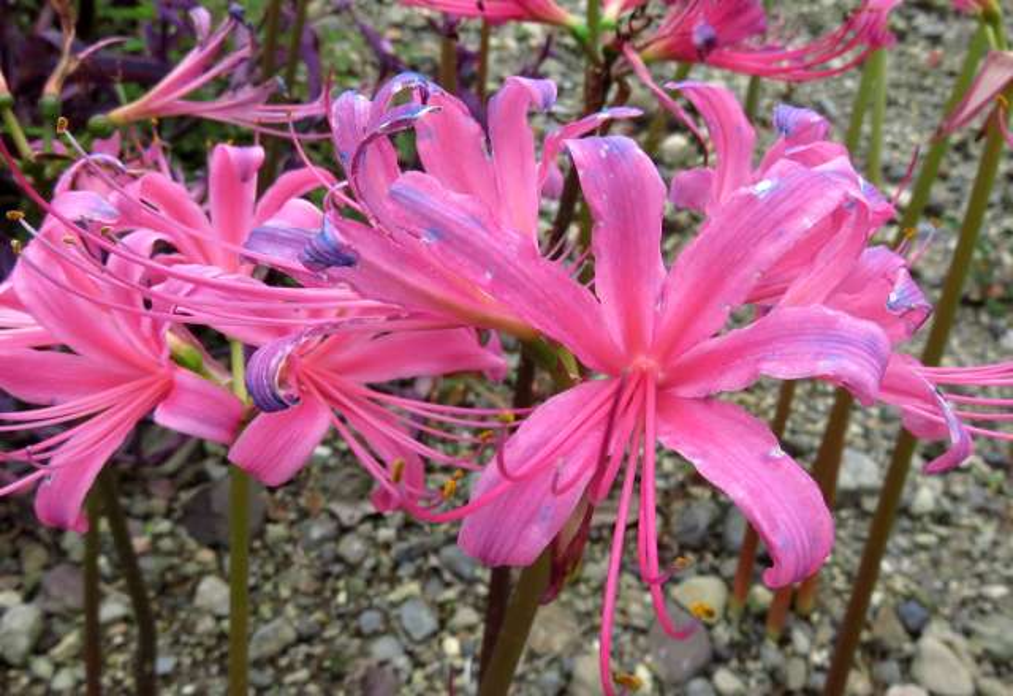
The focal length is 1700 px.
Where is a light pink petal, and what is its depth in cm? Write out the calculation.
Location: (787, 355)
Edge pixels: (667, 370), (888, 344)
Size in the image = √((888 − 667)² + (370 − 344)²) = 223 px
Actual size ≈ 4.0 cm
Distance from the camera = focal length × actual size ÷ size in the image = 1700 × 4.0 ÷ 223 = 30.5 cm
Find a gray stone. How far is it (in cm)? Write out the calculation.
Location: (679, 652)
Edge pixels: (678, 608), (679, 682)
Size in the image = √((679 − 678)² + (682 − 608)²) = 74 px
Actual size ≈ 2.5 cm
Distance from the camera = focal length × actual size ÷ size in the image = 1700 × 2.5 ÷ 74 = 57.4 cm
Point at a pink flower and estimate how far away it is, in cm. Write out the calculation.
Location: (667, 351)
Edge pixels: (529, 560), (781, 157)
Size in the image = √((781 − 529)² + (560 − 157)²) = 475 px
Actual size ≈ 8.5 cm
Distance from the camera = focal length × actual size ÷ size in the image = 1700 × 8.5 ÷ 475 = 30.4 cm
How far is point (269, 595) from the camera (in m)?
0.586
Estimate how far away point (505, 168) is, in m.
0.326
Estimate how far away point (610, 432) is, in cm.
30.5
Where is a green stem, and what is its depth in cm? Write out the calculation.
Location: (942, 143)
Edge pixels: (898, 239), (983, 24)
Size in the image = √((983 − 898)² + (239 − 24)²) = 231 px
Actual size ≈ 6.3 cm
Distance from the camera = focal length × actual size ÷ size in the image = 1700 × 6.3 ÷ 231 = 46.4 cm
